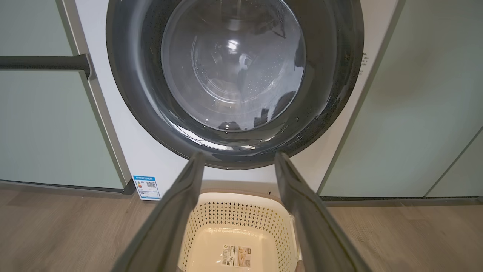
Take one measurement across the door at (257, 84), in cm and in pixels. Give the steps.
True size ≈ 47.2 cm
Edges: (116, 84), (354, 84)
Size in the image = 354 − 116 = 238 px
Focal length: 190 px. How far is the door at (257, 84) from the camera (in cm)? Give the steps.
Distance = focal length × true size / size in the image = 190 × 47.2 / 238 = 37.7 cm
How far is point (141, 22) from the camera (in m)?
0.329
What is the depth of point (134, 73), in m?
0.372
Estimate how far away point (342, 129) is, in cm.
47.5
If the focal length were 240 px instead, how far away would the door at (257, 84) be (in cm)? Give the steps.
Distance = focal length × true size / size in the image = 240 × 47.2 / 238 = 47.6 cm
